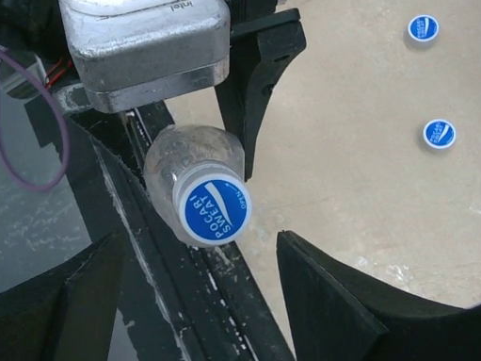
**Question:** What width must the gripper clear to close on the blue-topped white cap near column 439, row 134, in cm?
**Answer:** Maybe 3.0 centimeters.

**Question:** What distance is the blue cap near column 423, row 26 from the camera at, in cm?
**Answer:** The depth is 41.1 centimeters.

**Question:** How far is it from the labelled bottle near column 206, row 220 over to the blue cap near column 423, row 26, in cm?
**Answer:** I'd say 36.2 centimeters.

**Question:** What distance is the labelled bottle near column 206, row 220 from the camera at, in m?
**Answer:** It's 0.163 meters away.

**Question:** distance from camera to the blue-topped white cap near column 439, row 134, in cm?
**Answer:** Roughly 39.0 centimeters.

